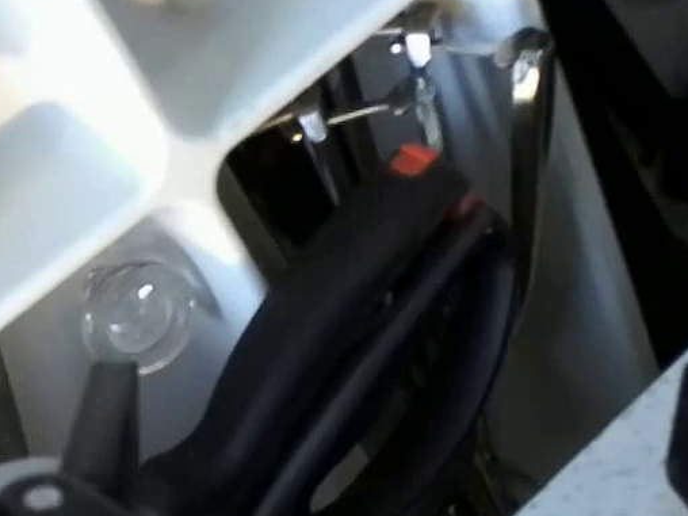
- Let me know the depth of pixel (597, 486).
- 19.1 cm.
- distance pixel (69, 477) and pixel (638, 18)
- 25.4 cm.
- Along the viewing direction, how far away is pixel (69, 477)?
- 11.4 cm.
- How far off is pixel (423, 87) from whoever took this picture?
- 24.3 cm.
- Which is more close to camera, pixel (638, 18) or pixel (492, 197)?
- Pixel (492, 197).
